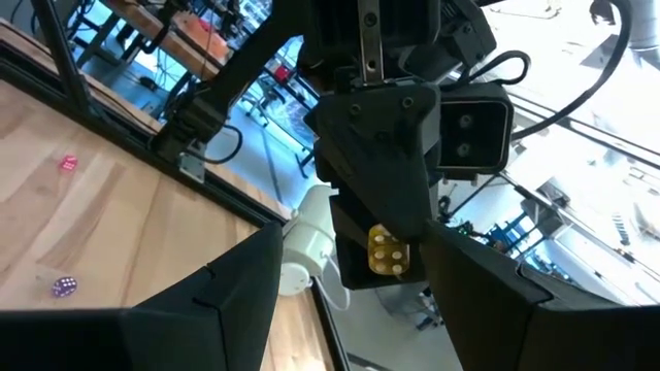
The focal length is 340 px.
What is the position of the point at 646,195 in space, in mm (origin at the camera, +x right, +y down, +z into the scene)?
(3437, 122, 3598)

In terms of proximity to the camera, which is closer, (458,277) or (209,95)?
(458,277)

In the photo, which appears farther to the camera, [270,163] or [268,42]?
[270,163]

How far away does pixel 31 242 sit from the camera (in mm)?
332

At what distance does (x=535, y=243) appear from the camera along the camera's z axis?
416.5 cm

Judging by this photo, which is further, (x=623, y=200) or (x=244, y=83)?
(x=623, y=200)

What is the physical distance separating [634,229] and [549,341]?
5064mm

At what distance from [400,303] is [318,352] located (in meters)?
3.249

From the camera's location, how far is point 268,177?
3.296m

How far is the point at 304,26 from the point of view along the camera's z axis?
151mm

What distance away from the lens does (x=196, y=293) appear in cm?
6.3

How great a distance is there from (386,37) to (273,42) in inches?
16.11

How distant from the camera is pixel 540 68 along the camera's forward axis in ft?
12.727

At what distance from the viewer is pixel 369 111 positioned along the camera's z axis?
15.3 cm

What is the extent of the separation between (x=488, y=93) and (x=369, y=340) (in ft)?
9.158

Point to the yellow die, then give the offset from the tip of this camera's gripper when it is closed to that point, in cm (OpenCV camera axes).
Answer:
(389, 253), offset (1.0, 0.5, 0.7)

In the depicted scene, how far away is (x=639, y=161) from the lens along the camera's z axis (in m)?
3.498

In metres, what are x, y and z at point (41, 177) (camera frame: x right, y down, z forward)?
(-0.342, -0.007, 0.397)
